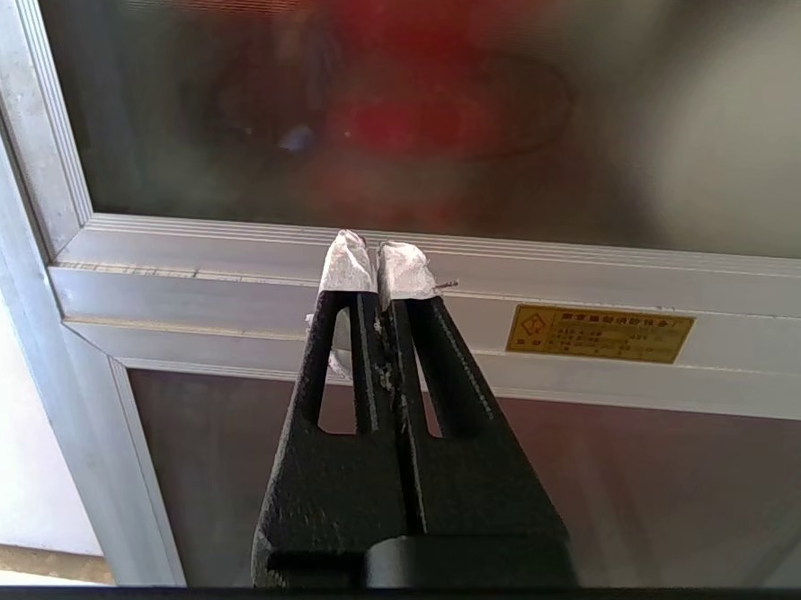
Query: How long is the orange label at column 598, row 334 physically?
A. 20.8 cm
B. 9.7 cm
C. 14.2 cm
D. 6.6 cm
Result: B.
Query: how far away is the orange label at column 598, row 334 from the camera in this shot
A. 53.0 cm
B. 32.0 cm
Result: B.
